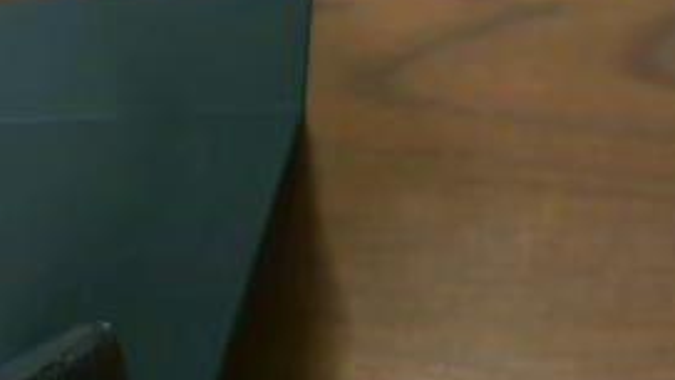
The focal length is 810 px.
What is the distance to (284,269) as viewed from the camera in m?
0.408

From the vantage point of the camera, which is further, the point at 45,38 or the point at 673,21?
the point at 45,38

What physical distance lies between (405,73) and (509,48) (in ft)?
0.176

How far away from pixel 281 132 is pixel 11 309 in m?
0.138

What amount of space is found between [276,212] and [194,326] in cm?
7.7

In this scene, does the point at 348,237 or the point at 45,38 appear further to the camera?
the point at 45,38

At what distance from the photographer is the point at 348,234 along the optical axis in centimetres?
39.8

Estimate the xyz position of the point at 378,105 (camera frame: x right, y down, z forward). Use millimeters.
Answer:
(21, -42, 403)

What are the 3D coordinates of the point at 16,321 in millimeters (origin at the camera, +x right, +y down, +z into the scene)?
(-135, 55, 392)

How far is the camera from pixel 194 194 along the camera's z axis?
40.3cm

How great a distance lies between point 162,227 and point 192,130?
0.190ft

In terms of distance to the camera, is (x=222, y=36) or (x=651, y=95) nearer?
(x=651, y=95)

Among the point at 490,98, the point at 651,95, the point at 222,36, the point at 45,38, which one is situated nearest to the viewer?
the point at 651,95

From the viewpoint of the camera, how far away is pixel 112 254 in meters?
0.397

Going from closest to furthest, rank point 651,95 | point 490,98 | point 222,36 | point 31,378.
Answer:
point 31,378, point 651,95, point 490,98, point 222,36

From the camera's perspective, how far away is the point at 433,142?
0.389 meters

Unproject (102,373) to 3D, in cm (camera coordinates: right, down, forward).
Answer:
(-2.6, 2.0, 10.3)

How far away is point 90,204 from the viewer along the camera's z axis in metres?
0.420

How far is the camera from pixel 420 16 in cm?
40.3

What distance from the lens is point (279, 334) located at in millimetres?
403

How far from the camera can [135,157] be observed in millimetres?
431

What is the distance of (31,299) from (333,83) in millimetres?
165

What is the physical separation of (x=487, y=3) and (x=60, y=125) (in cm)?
23.6
